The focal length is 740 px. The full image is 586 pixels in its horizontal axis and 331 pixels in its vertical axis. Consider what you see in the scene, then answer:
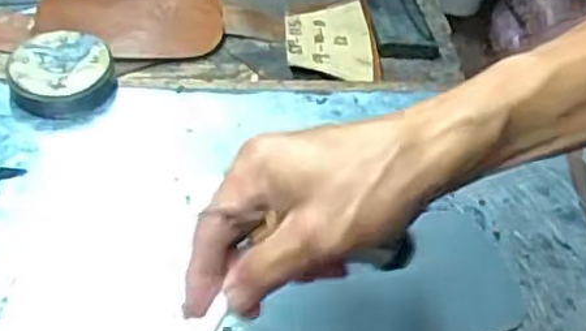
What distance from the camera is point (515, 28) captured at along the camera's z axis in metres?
2.089

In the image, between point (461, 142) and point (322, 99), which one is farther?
point (322, 99)

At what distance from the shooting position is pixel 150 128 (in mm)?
541

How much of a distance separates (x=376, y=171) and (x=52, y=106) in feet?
1.016

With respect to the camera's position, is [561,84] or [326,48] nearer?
[561,84]

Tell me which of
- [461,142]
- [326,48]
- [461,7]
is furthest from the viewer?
[461,7]

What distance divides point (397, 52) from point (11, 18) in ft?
1.130

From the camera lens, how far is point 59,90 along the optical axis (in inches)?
20.85

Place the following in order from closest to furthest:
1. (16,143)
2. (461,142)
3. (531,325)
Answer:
(461,142) → (531,325) → (16,143)

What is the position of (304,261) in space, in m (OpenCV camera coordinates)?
(0.005, 0.042, 0.324)

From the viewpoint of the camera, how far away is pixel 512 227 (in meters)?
0.485

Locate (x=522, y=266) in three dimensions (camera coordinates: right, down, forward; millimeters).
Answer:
(143, 63, 464)

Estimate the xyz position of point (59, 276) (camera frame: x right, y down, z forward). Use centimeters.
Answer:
(-14.2, 6.8, 44.4)

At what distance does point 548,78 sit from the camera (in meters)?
0.335

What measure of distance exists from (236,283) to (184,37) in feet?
1.158

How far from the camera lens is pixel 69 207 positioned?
0.487 m

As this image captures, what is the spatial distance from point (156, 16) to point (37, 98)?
6.23 inches

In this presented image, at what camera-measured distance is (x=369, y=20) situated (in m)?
0.677

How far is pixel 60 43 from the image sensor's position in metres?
0.561

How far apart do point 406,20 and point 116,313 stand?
389mm

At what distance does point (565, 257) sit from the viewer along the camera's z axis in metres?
0.471

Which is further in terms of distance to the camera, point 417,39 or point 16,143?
point 417,39

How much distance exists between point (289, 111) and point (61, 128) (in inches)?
6.66
